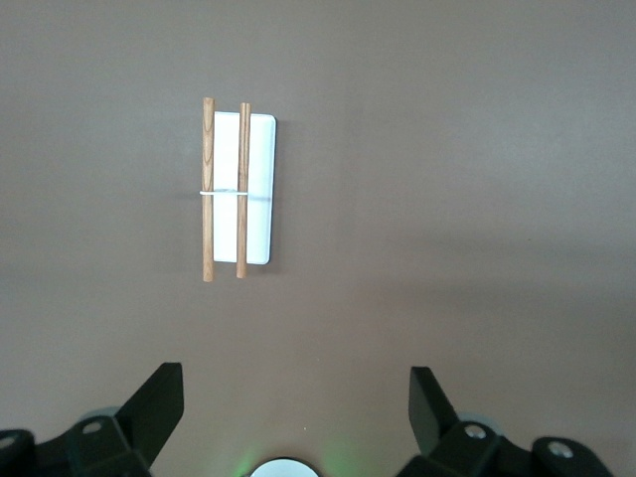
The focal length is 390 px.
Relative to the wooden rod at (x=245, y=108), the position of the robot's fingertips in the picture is lower.
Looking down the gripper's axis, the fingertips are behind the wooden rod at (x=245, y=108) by 364 millimetres.
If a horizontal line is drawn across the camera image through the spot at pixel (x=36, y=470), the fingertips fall above it.
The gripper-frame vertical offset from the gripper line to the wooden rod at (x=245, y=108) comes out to 209 millimetres up.
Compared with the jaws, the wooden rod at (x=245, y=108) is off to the left.
